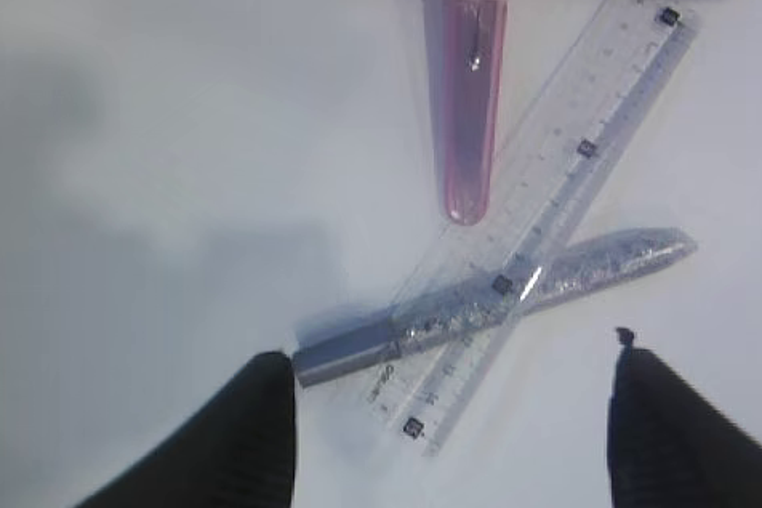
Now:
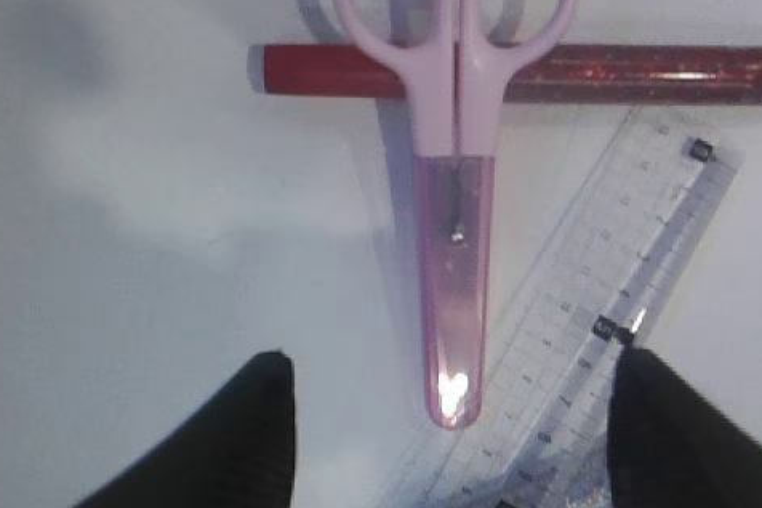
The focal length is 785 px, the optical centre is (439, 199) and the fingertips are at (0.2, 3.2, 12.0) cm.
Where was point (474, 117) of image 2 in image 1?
out of view
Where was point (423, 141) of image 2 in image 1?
out of view
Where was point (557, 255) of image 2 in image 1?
[553, 93]
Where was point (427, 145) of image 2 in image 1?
out of view
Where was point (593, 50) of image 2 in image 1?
out of view
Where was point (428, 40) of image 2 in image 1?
out of view
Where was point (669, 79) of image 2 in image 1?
out of view
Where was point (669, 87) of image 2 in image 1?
out of view
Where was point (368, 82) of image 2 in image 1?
out of view
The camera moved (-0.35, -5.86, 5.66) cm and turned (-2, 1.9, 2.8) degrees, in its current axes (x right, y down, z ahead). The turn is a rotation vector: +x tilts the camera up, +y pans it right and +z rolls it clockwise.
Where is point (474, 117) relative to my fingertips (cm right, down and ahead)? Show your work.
Same point in image 1: out of view, so can't triangulate
Depth by eye ≈ 17.5 cm
Right of the camera = (x − centre x) × depth / focal length = (474 − 439) × 17.5 / 785 = 0.8 cm
Down from the camera = (y − centre y) × depth / focal length = (117 − 199) × 17.5 / 785 = -1.8 cm
Offset = (right, down, depth) − fingertips = (0.8, -1.8, 17.5) − (0.2, 3.2, 12.0) = (0.6, -5.0, 5.5) cm
If I closed now, would that point be between the fingertips? no
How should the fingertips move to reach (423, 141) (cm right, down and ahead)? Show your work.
Same point in image 1: out of view, so can't triangulate
Depth by eye ≈ 17.6 cm
Right of the camera = (x − centre x) × depth / focal length = (423 − 439) × 17.6 / 785 = -0.4 cm
Down from the camera = (y − centre y) × depth / focal length = (141 − 199) × 17.6 / 785 = -1.3 cm
Offset = (right, down, depth) − fingertips = (-0.4, -1.3, 17.6) − (0.2, 3.2, 12.0) = (-0.6, -4.5, 5.6) cm
If I closed now, would that point be between the fingertips? no
